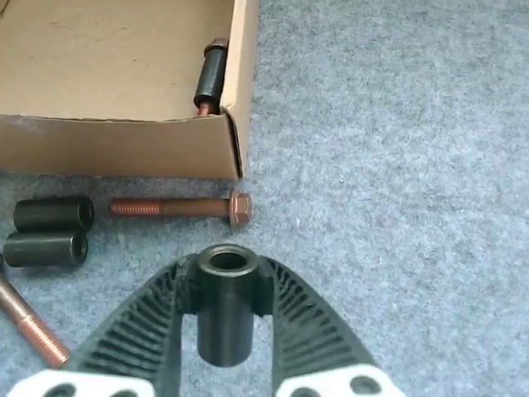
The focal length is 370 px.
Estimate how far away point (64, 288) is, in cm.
19.6
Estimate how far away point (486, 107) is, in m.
0.223
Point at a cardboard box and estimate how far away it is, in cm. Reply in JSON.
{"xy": [124, 146], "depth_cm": 17.2}
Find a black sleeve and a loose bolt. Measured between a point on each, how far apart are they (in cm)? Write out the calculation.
Black sleeve: at (225, 330), depth ≈ 11.4 cm
Loose bolt: at (177, 207), depth ≈ 19.4 cm
Gap across the image ≈ 5.0 cm
Depth gap = 19.4 - 11.4 = 8.0 cm
Total distance = √(gap across the image² + depth gap²) = √(5.0² + 8.0²) = 9.4 cm
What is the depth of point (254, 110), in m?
0.231
